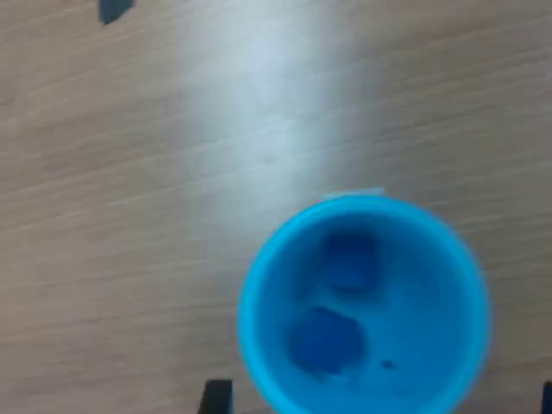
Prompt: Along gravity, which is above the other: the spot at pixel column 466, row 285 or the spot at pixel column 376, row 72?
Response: the spot at pixel column 466, row 285

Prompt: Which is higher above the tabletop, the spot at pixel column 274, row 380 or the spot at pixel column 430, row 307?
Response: the spot at pixel column 274, row 380

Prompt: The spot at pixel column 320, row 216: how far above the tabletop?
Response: 3 in

